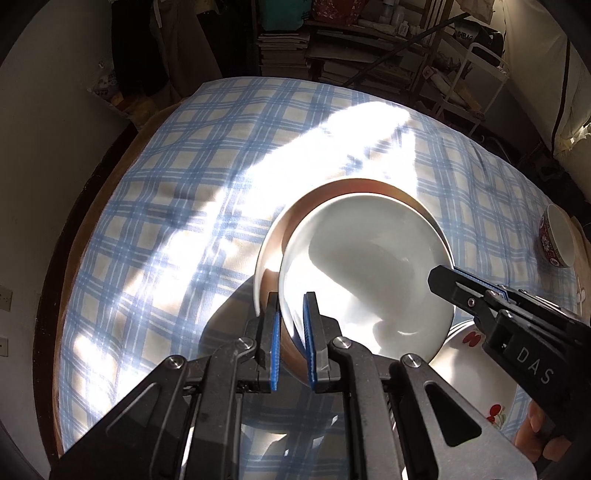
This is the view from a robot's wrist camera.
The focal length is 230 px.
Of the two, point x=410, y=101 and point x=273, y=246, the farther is point x=410, y=101.
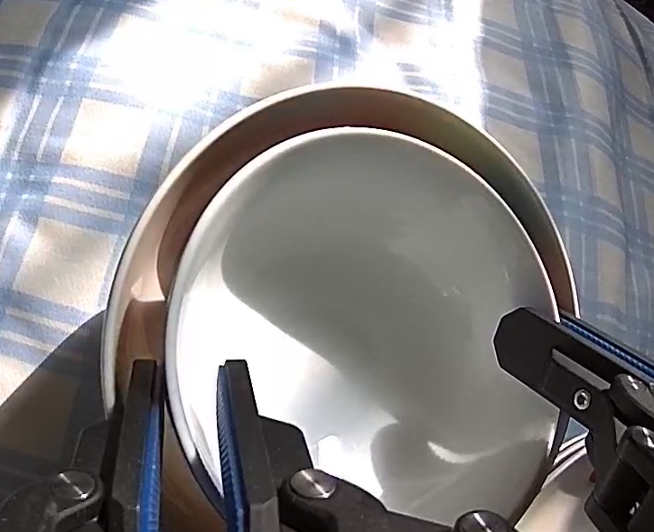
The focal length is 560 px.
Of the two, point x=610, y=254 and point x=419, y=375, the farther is point x=610, y=254.
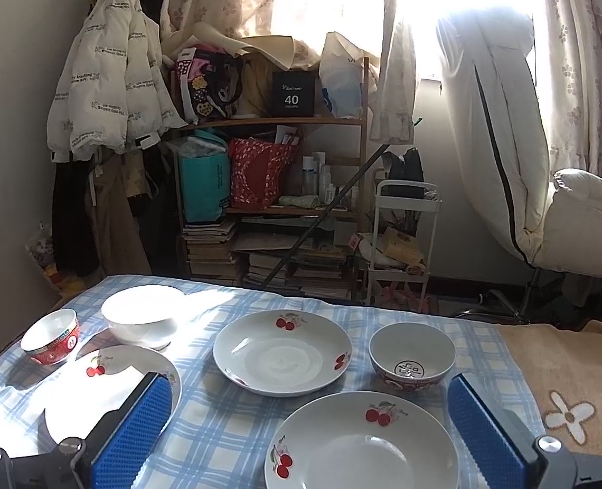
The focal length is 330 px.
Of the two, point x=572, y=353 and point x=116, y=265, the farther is point x=116, y=265.
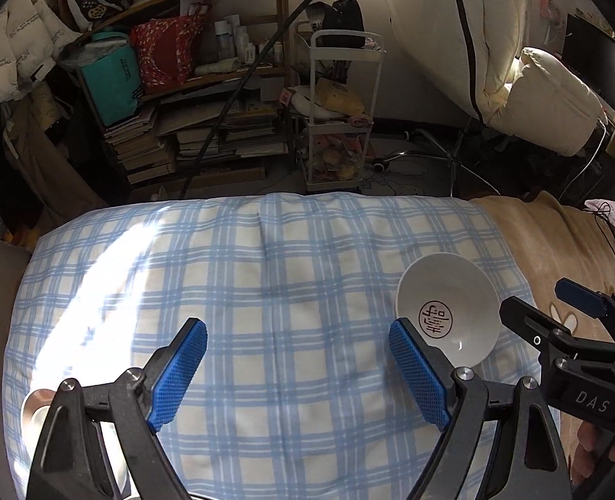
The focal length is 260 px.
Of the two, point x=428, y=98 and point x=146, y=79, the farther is point x=428, y=98.
